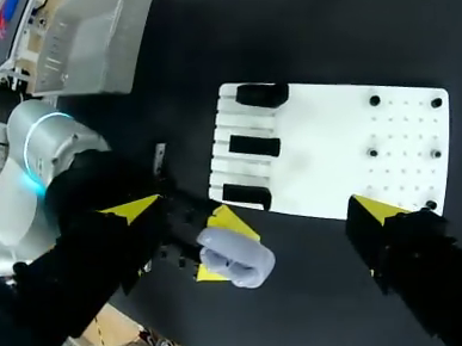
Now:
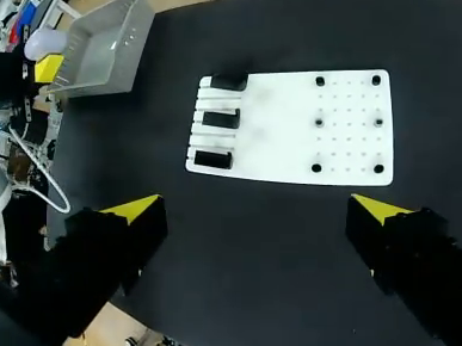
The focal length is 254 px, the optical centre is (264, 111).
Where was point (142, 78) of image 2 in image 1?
[144, 78]
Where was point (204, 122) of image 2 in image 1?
[231, 148]
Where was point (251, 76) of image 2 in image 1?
[290, 88]
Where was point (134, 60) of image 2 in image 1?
[132, 56]
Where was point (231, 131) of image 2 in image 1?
[263, 158]
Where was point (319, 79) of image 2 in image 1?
[374, 98]
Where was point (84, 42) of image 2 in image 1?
[73, 29]
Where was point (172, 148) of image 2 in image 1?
[191, 173]
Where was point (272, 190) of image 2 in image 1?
[315, 225]
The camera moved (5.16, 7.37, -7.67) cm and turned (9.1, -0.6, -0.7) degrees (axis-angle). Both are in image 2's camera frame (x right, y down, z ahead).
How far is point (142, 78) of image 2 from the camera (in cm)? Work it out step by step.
In image 1: (144, 78)
Lens distortion: too large to triangulate
Estimated depth ≈ 48.1 cm
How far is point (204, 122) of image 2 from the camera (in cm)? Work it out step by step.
In image 1: (231, 148)
Lens distortion: small
Corrected for the turn = (231, 148) rotated by (-9.1, 0.6, 0.7) degrees = (232, 190)
Disparity in y = 190 − 122 = 68 px
Pixels from centre = 190 − 111 = 79 px
Depth = (focal length × move down − pixels from centre × move ahead) / disparity = (254 × 7.37 − 79 × (-7.67)) / 68 = (1871.98 − (-605.93)) / 68 = 2477.91 / 68 = 36.4 cm
